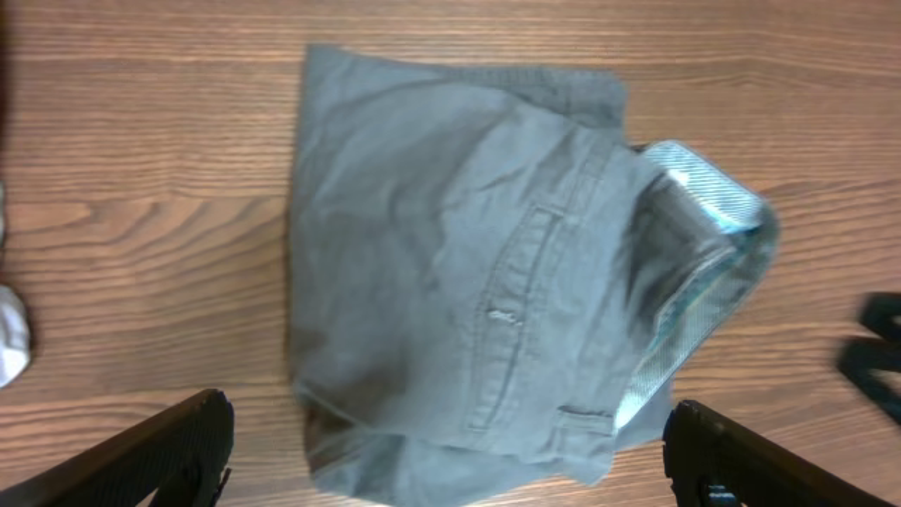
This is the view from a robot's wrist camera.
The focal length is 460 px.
In which direction and by how much should the end effector translate sideways to align with the wrinkled grey cloth at (527, 259)? Give it in inches. Number only. Use signs: + is right.
=> +1.6
From the tips of the fingers, how far forward along the approach axis is the wrinkled grey cloth at (527, 259)? Give it in inches. Number only.
=> 6.1
